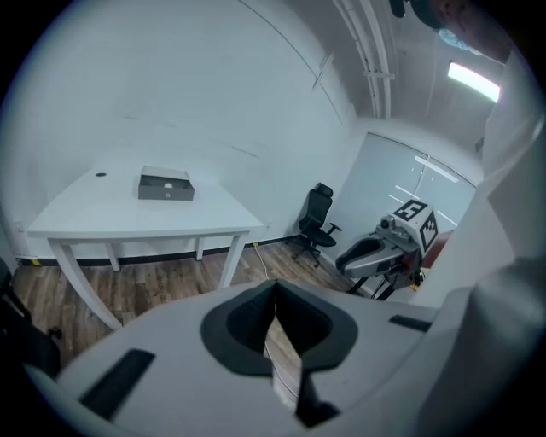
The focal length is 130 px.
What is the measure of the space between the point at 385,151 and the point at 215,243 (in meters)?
2.529

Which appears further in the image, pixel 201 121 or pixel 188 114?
pixel 201 121

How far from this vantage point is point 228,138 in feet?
2.462

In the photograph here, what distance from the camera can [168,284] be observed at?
0.731 metres

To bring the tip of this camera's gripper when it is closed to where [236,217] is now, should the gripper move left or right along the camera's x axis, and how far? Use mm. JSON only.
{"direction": "left", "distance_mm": 166}

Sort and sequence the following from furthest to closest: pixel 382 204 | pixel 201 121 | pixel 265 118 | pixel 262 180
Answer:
1. pixel 382 204
2. pixel 262 180
3. pixel 265 118
4. pixel 201 121

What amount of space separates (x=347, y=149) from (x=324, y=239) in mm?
1497

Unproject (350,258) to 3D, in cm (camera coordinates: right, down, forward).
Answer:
(13.6, 7.3, 20.4)

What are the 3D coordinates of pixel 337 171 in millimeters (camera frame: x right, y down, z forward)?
(1044, -751, 1922)

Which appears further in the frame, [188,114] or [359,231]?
[359,231]

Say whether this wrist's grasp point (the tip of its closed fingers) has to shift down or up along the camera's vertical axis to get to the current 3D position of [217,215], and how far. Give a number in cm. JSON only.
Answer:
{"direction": "up", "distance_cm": 6.2}

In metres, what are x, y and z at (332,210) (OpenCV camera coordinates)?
(0.964, -0.119, 2.009)

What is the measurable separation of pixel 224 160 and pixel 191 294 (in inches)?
39.55

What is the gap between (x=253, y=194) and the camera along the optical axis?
1159mm

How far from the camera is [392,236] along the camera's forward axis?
7.19 inches

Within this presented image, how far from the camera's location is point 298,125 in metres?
1.043

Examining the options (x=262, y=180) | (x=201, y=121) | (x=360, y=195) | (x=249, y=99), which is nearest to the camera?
(x=201, y=121)

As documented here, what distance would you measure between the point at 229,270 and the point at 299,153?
125.0 centimetres

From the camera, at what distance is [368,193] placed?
1620 mm

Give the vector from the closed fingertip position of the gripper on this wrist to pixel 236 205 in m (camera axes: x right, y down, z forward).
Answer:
(-0.205, -0.119, 0.557)

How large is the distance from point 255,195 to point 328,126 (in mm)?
1244

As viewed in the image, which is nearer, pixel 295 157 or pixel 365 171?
pixel 295 157

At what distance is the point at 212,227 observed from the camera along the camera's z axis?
390 millimetres

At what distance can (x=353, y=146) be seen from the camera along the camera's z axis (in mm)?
1715

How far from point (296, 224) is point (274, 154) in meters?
1.250

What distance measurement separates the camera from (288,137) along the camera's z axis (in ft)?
3.473

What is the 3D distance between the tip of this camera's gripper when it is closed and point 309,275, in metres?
1.635
